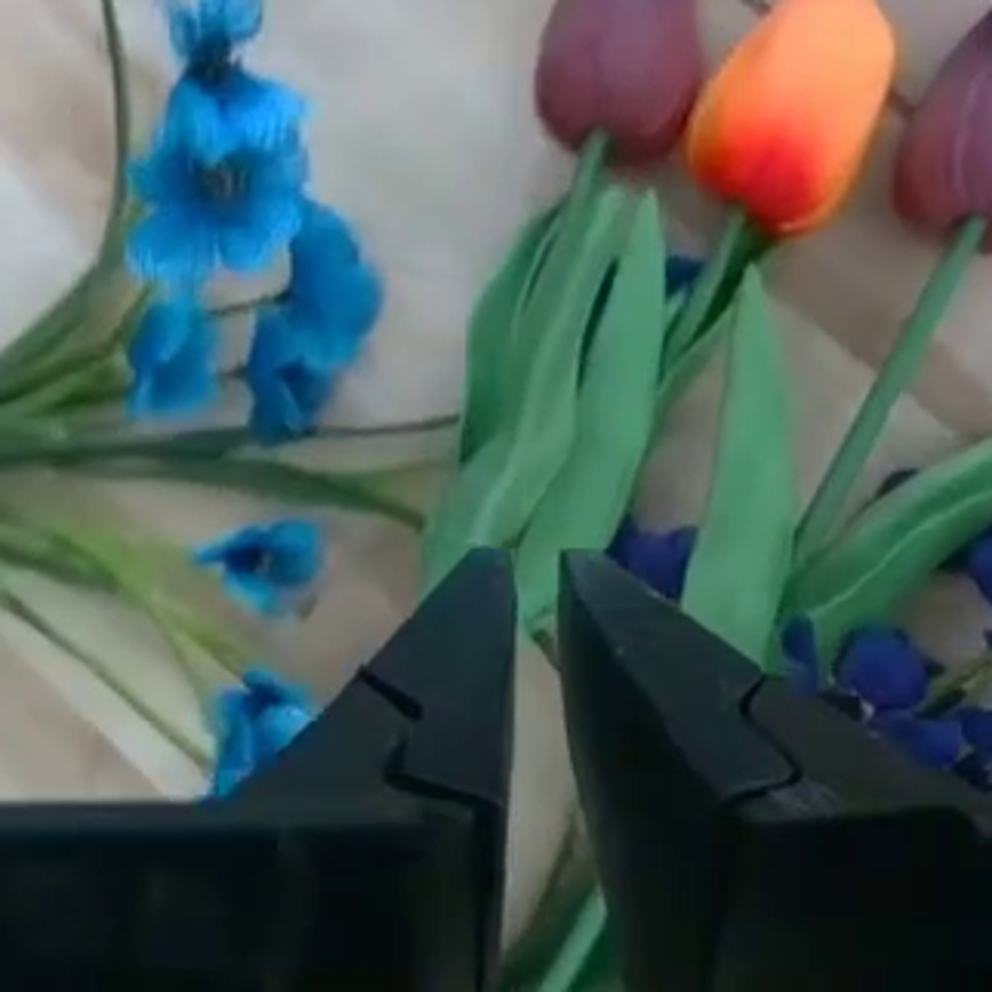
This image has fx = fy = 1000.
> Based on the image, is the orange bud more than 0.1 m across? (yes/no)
no
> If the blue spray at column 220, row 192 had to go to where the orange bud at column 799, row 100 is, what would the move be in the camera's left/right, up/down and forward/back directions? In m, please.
0.109 to the right, 0.013 up and 0.016 back
